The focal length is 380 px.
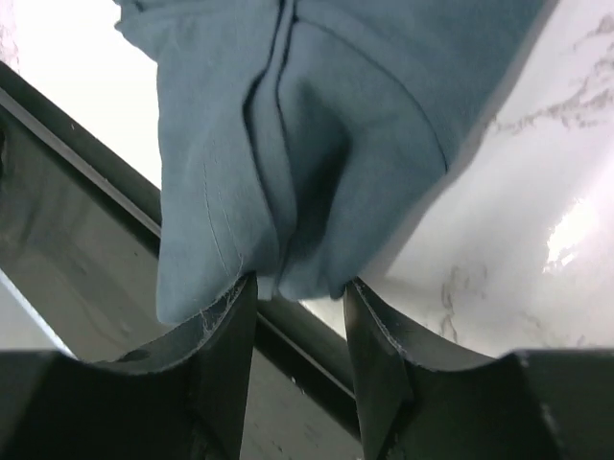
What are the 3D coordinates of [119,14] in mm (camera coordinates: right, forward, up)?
(-96, 191, 112)

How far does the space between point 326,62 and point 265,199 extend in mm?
50

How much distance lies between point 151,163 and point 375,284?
0.439 feet

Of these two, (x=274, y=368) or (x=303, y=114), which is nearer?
(x=303, y=114)

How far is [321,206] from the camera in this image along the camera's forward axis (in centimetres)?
14.0

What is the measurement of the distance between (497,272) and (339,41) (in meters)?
0.094

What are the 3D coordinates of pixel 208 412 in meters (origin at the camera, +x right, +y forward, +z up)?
(-0.018, 0.070, -0.034)

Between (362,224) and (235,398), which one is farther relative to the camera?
(362,224)

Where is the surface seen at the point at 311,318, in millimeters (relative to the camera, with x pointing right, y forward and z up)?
(3, 167, -39)

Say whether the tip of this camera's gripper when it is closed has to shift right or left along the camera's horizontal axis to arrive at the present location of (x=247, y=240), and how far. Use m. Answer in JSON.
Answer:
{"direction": "left", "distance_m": 0.019}

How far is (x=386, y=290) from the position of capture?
14.6 centimetres

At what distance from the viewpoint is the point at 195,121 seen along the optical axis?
0.473 ft

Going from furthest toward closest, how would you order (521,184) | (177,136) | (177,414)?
(177,136) > (521,184) > (177,414)

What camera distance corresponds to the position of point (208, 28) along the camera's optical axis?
0.145 meters

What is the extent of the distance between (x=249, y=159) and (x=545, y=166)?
0.308 ft

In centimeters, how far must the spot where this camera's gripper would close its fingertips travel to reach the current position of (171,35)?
11.6

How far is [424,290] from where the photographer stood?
0.139 m

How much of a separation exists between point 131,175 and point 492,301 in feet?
0.624

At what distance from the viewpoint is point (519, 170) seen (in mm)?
118

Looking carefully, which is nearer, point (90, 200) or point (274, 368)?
point (274, 368)

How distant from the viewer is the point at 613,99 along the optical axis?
104 millimetres

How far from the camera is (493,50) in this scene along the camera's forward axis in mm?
110

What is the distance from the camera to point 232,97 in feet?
0.430

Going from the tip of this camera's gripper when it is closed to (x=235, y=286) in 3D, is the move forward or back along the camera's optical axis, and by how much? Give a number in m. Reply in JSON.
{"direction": "back", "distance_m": 0.020}

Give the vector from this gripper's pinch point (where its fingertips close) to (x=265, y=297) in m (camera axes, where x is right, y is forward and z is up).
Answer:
(-0.015, 0.009, -0.007)

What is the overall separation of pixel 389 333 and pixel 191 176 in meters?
0.094

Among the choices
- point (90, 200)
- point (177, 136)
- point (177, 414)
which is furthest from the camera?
point (90, 200)
